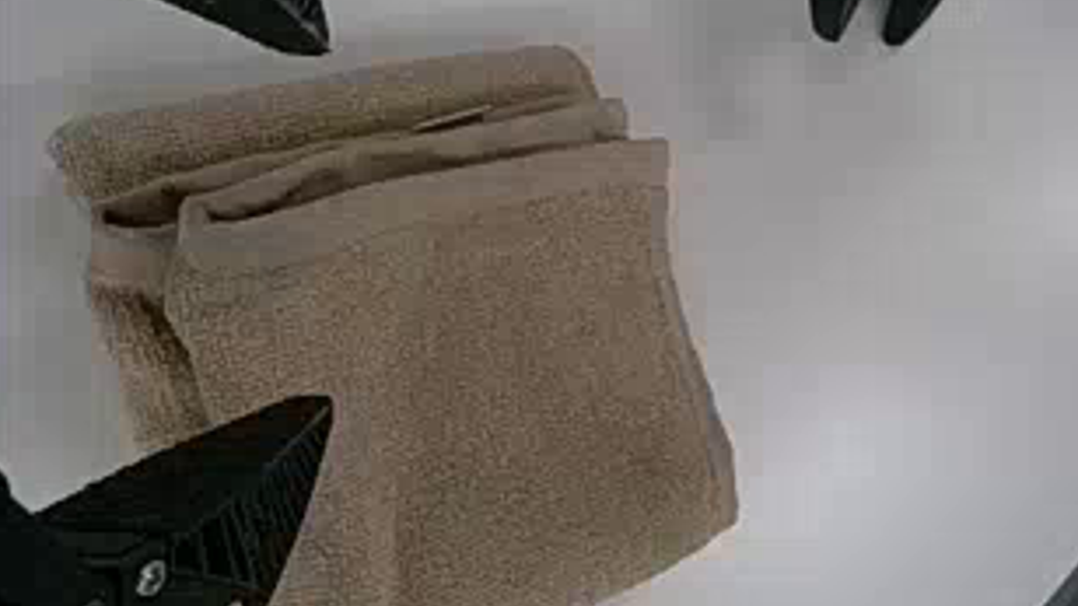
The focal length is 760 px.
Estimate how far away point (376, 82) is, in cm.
25.2
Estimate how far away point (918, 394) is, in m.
0.403
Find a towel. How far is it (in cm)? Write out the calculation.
Position in the image: (379, 232)
Opposite edges: (134, 416), (675, 303)
Size in pixels = √((675 - 134)² + (416 - 303)²) = 553 px
Physical size ≈ 17.7 cm
Depth = focal length · physical size / size in pixels = 760 · 17.7 / 553 = 24.3 cm
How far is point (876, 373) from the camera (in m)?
0.391
